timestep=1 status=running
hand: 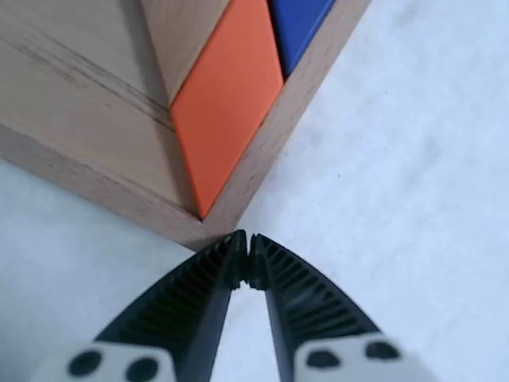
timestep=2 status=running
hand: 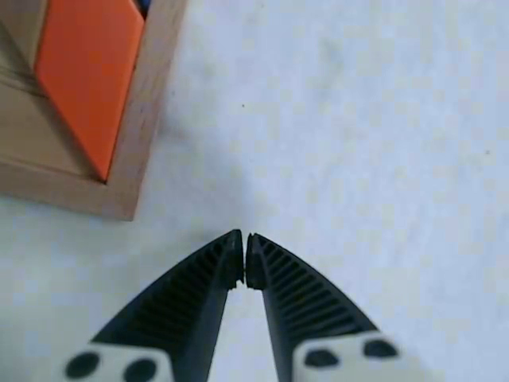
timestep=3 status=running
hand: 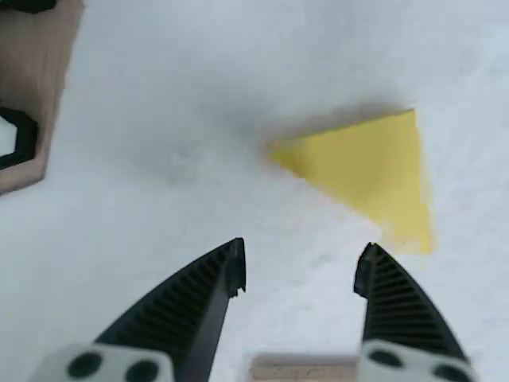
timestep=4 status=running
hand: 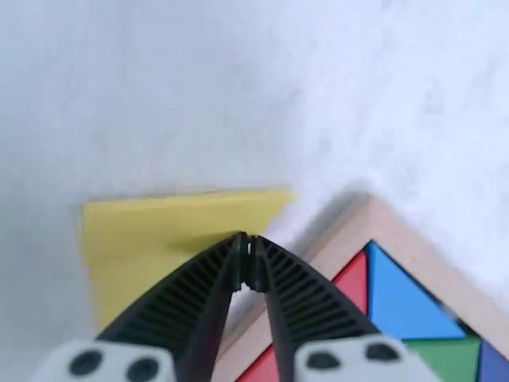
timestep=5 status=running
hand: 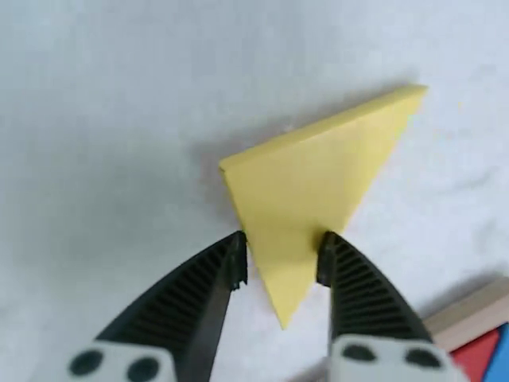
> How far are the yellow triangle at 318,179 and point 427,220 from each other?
4.5 centimetres
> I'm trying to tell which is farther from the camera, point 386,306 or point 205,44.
point 205,44
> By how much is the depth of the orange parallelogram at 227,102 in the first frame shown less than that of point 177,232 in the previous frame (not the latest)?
2.6 centimetres
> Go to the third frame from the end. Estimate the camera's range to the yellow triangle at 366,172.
17.8 centimetres
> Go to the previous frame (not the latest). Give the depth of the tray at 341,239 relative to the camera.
12.3 centimetres
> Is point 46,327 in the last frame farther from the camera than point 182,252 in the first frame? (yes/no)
yes
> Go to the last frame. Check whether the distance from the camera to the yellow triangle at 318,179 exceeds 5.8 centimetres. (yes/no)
yes
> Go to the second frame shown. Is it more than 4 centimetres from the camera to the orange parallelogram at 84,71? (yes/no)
yes
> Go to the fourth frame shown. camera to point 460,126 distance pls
12.2 centimetres
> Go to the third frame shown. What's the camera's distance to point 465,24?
18.7 centimetres
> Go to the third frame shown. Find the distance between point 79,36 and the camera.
13.6 centimetres
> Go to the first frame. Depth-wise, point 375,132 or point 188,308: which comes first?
point 188,308
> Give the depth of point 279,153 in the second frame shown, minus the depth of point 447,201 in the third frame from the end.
-7.4 centimetres
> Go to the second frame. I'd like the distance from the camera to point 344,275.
13.6 centimetres
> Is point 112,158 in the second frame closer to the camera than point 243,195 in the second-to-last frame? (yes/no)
yes
